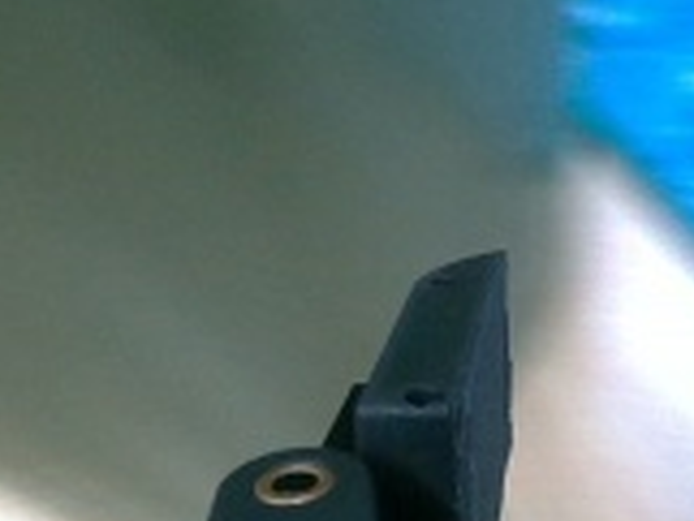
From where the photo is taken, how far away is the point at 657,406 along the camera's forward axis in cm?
18.6

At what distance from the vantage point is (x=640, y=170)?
0.224 meters

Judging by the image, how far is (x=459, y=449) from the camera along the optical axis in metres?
0.073

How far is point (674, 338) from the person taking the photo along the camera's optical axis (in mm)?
194

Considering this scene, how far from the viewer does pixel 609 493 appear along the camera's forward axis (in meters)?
0.179

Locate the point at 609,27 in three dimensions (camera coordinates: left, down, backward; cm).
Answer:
(-7.2, -6.5, -25.2)

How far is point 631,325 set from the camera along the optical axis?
19.9cm

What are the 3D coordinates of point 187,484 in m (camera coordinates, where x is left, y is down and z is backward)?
(0.030, 0.044, -0.194)

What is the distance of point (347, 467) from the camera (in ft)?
0.238

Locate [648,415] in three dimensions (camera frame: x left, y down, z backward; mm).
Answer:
(-62, 32, -186)

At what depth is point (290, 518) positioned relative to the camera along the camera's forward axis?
0.067m

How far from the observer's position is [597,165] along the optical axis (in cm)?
22.8
